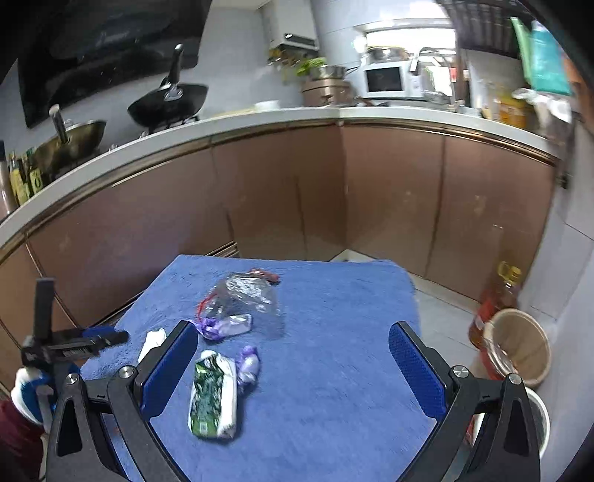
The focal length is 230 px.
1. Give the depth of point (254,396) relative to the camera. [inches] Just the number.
10.2
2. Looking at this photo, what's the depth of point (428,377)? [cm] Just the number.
6.7
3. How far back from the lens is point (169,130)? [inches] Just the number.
17.4
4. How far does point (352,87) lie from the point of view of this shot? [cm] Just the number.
117.0
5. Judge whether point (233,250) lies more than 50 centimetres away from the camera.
yes
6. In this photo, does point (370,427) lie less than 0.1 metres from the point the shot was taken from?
no
